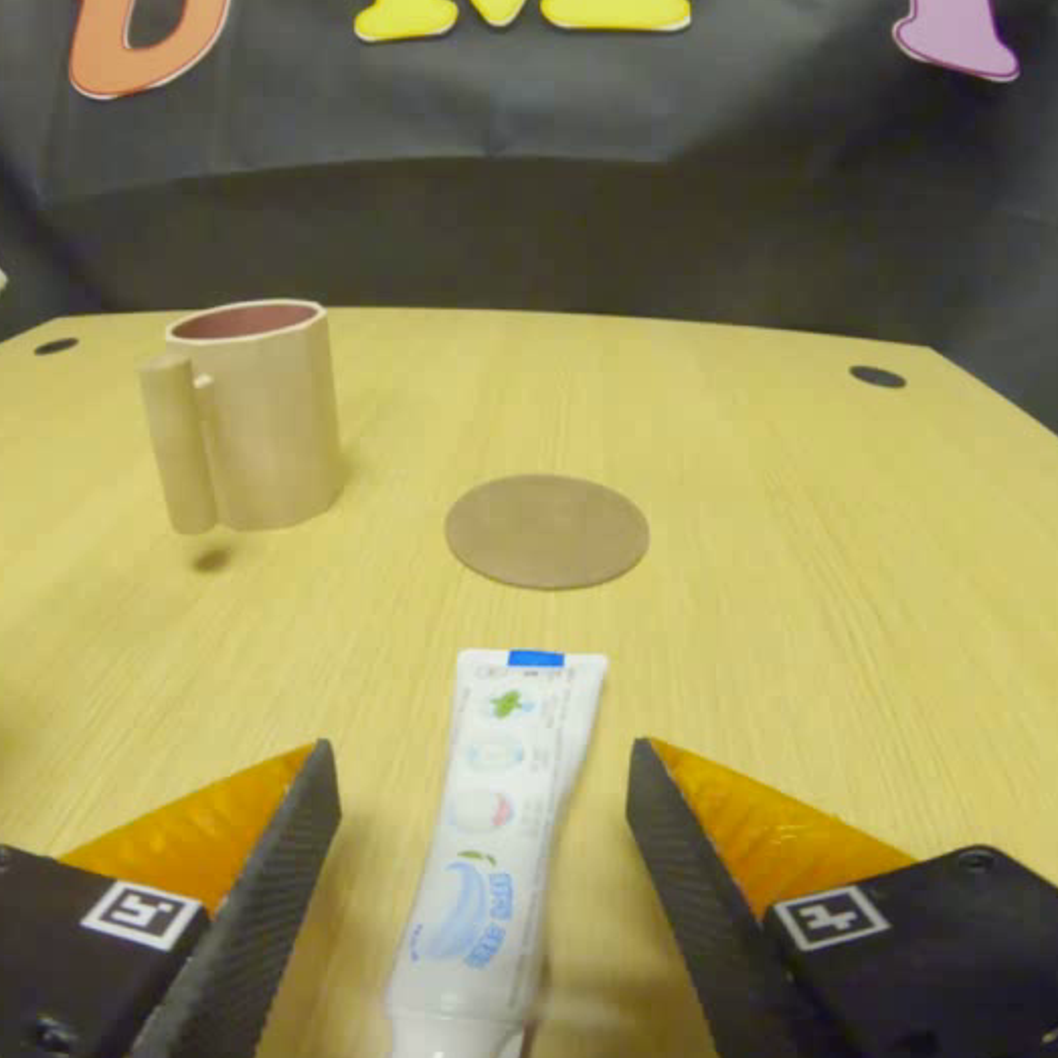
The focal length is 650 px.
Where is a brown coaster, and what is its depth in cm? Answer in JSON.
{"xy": [547, 531], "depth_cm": 30.0}
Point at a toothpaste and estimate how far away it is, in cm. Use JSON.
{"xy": [466, 925], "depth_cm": 10.9}
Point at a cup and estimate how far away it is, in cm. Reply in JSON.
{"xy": [241, 379], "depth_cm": 24.9}
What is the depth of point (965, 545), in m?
0.28
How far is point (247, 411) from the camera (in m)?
0.26
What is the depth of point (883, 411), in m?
0.44
